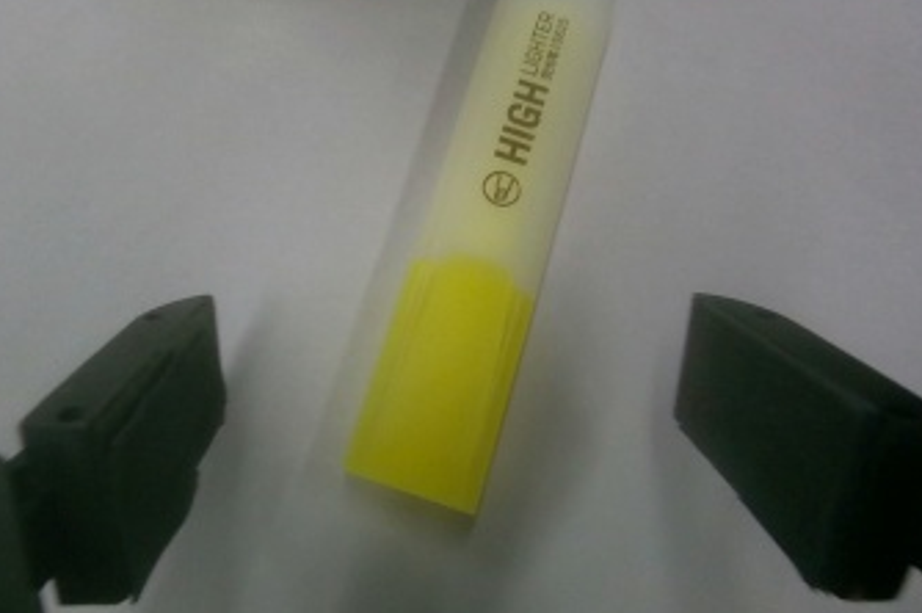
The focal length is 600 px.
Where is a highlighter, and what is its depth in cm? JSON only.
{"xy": [426, 429], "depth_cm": 10.2}
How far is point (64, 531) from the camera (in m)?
0.062
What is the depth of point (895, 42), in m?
0.153
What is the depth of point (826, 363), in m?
0.071
